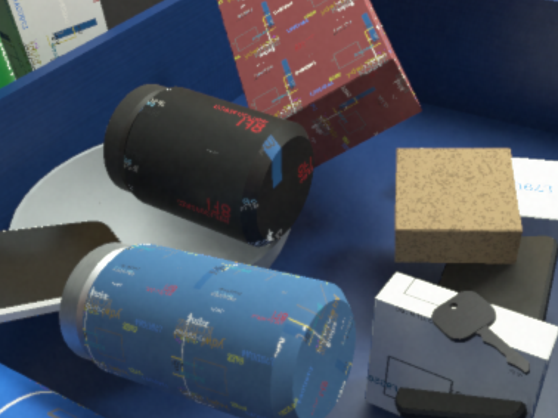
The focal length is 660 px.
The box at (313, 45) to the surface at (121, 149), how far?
about 14.6 centimetres
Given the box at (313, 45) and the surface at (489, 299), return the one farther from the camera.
the box at (313, 45)
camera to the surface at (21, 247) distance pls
about 37.7 centimetres
